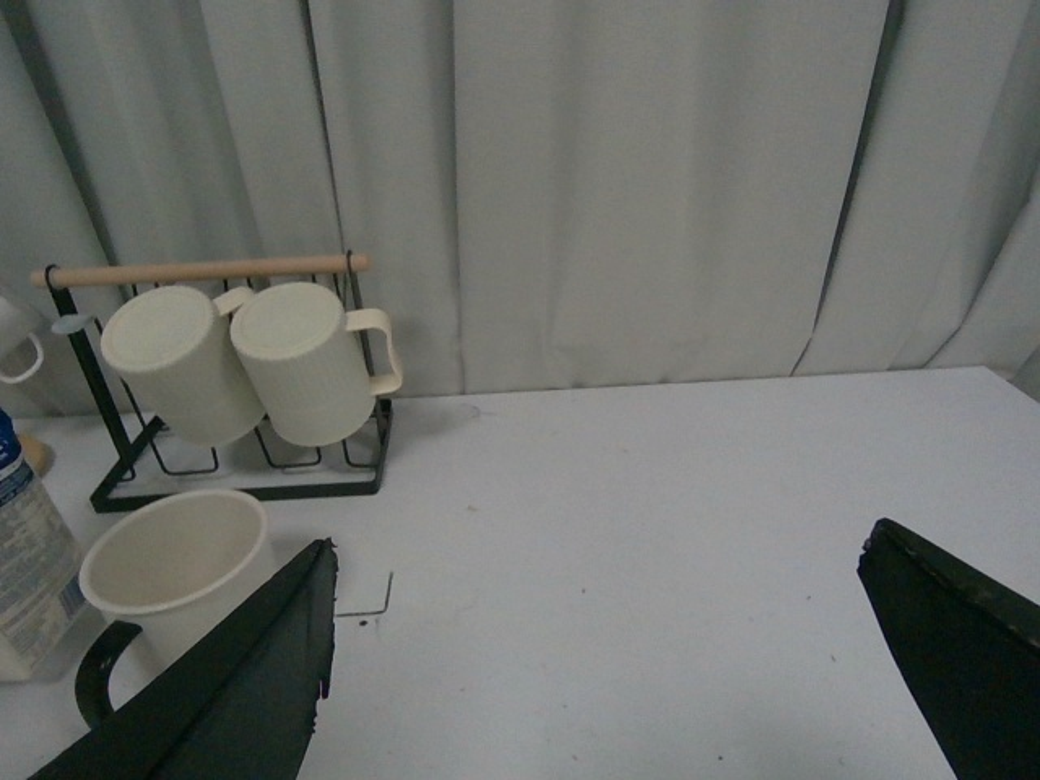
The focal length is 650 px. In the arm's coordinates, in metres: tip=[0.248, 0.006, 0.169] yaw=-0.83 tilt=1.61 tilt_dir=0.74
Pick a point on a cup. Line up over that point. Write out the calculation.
Cup: pixel (171, 561)
Where the gripper would land: below the picture
Error right in the picture ≈ -0.226 m
Error up in the picture ≈ 0.219 m
Picture right, in the arm's axes = (cos(yaw), sin(yaw)) = (cos(-0.83), sin(-0.83)) = (0.675, -0.738)
Picture up, in the arm's axes = (-sin(yaw), cos(yaw)) = (0.738, 0.675)
Move = error right × picture right + error up × picture up = -0.226 × (0.675, -0.738) + 0.219 × (0.738, 0.675) = (0.009, 0.315) m
Goal = tip + move = (0.248, 0.006) + (0.009, 0.315) = (0.257, 0.321) m
Distance to move = √(0.009² + 0.315²) = 0.315 m
Lined up to begin with (within 0.02 m)? 0.315 ≥ 0.02, so no
